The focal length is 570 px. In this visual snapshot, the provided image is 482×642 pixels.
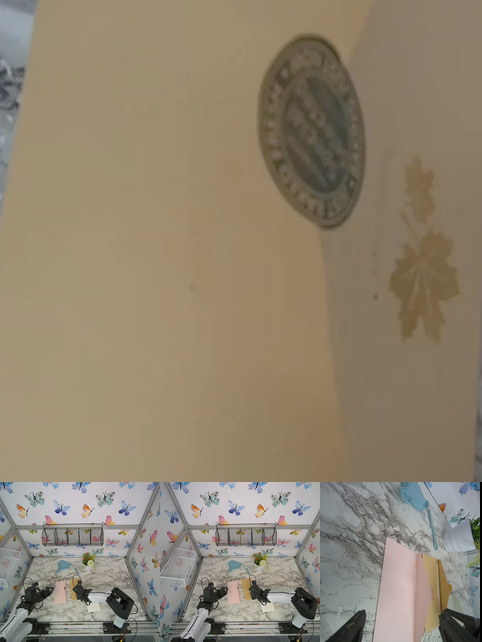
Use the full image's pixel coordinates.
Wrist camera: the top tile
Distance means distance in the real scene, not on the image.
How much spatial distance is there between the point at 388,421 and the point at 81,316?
0.07m

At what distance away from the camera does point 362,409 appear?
0.11m

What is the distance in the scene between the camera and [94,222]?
131 millimetres

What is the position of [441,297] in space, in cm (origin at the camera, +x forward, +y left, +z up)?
(11.6, -4.4, -1.1)

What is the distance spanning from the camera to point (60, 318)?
0.418ft

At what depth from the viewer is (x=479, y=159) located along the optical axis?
122 mm

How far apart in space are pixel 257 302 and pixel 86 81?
60mm

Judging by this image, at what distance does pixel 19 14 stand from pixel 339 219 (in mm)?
93

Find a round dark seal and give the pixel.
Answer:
(311, 131)

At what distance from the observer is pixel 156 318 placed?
12.4cm

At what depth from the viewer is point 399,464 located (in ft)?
0.36

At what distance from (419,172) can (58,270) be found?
8.0 centimetres

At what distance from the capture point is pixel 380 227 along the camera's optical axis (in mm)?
121

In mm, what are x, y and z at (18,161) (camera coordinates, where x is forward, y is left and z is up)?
(137, 46, 15)

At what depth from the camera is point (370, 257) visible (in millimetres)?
119
